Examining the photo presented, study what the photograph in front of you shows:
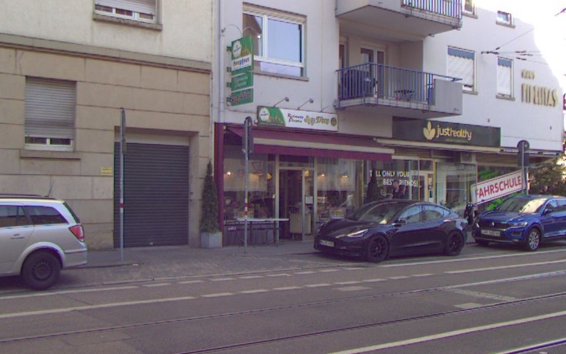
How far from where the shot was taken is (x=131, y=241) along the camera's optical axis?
50.8 ft

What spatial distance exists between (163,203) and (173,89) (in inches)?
114

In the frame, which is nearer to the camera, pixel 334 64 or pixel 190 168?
pixel 190 168

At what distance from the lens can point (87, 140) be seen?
14.4 metres

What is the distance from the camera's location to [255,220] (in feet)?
59.1

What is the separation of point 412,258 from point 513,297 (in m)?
5.94

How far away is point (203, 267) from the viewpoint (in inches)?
486

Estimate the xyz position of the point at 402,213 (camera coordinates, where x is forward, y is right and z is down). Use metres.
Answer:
(17.69, 3.36, 0.99)

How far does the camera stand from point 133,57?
15118mm

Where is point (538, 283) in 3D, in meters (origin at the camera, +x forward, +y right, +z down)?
(10.10, 4.04, 1.63)

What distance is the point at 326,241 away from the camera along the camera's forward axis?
15021 mm

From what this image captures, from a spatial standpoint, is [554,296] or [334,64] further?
[334,64]

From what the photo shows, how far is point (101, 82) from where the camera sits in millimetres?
14630

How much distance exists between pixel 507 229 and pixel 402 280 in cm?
907

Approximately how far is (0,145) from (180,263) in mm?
4820

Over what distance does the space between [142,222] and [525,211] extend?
1103 cm

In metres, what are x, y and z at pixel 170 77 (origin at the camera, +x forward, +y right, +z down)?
(15.84, -2.94, -2.49)

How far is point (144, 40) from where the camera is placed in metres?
15.4

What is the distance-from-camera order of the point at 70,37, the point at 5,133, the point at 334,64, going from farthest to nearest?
1. the point at 334,64
2. the point at 70,37
3. the point at 5,133

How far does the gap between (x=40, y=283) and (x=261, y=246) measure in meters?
6.42

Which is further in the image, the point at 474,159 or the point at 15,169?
the point at 474,159

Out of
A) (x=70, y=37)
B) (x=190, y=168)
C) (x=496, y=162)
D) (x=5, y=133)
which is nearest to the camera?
(x=5, y=133)

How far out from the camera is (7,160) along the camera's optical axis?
43.7ft
